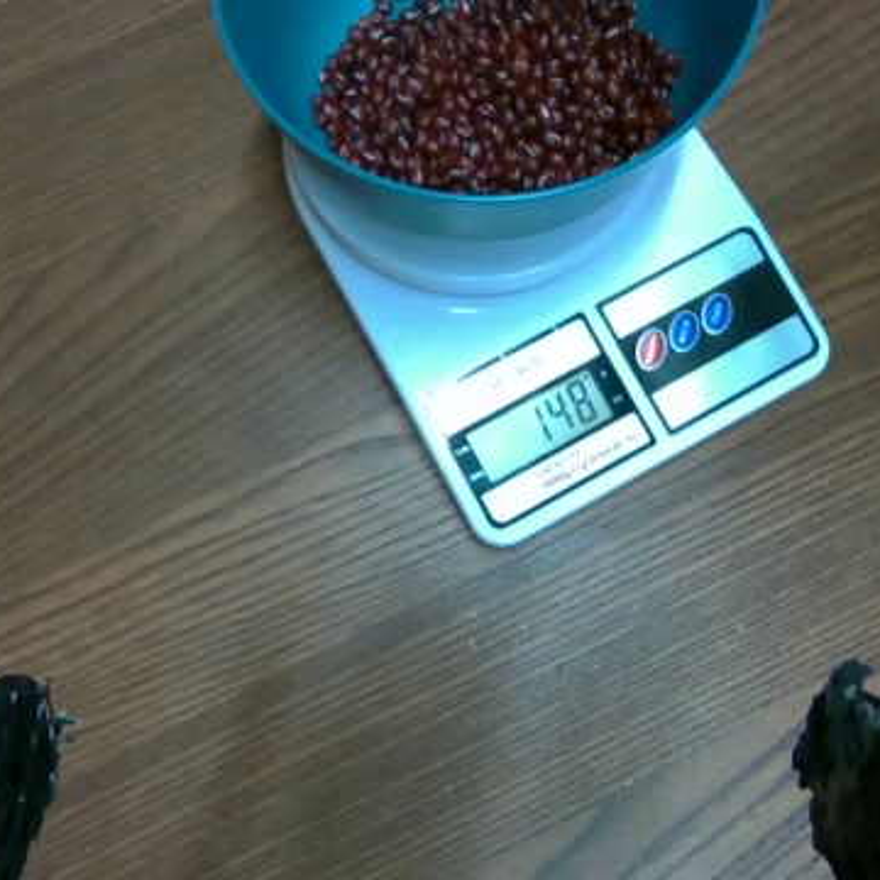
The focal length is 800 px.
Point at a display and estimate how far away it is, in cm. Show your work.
Position in the image: (565, 411)
Opposite edges: (477, 458), (602, 391)
Size in the image = √((602 − 477)² + (458 − 391)²) = 142 px
Real size ≈ 5.3 cm
Depth = focal length × real size ÷ size in the image = 800 × 5.3 ÷ 142 = 29.9 cm
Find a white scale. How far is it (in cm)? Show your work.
Position in the image: (587, 341)
Opposite edges: (379, 356), (722, 168)
Size in the image = √((722 − 379)² + (356 − 168)²) = 391 px
Real size ≈ 15.1 cm
Depth = focal length × real size ÷ size in the image = 800 × 15.1 ÷ 391 = 30.9 cm
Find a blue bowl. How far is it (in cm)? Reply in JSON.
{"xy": [282, 35], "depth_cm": 26.7}
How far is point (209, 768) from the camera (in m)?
0.29
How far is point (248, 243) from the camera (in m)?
0.33
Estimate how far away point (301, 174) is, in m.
0.29
